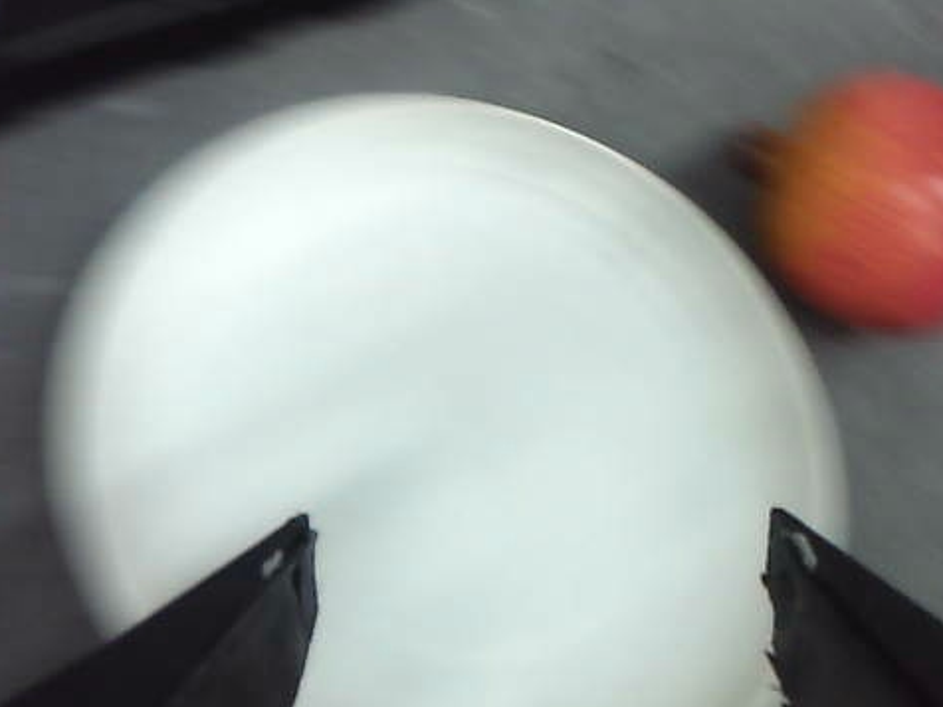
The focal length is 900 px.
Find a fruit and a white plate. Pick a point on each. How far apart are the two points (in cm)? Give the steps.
Fruit: pixel (894, 199), depth ≈ 25.9 cm
White plate: pixel (422, 321), depth ≈ 27.6 cm
Offset across the image ≈ 14.2 cm
Depth offset = 27.6 - 25.9 = 1.7 cm
Total distance = sqrt(offset across the image^2 + depth offset^2) = sqrt(14.2^2 + 1.7^2) = 14.3 cm
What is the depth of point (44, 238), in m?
0.260
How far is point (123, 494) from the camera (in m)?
0.229
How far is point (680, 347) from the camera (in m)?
0.295
